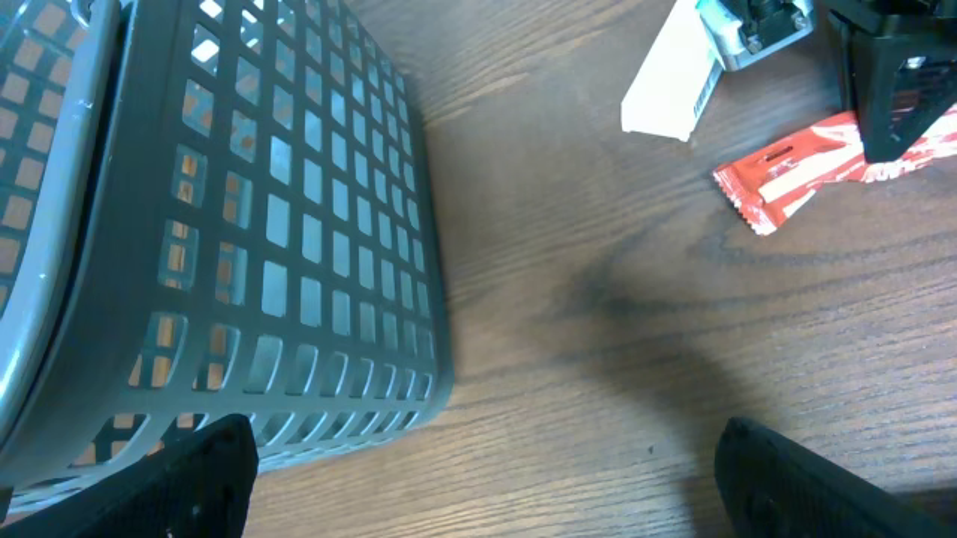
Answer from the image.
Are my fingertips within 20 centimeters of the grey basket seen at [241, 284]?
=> yes
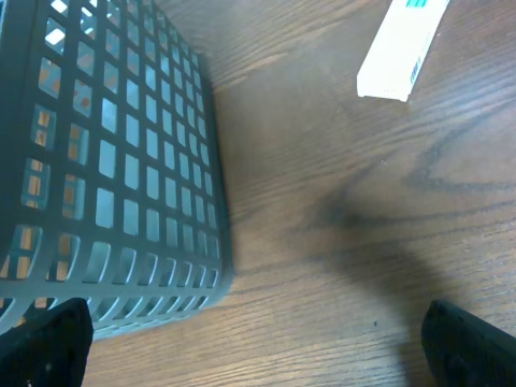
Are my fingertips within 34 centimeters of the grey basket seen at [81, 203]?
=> yes
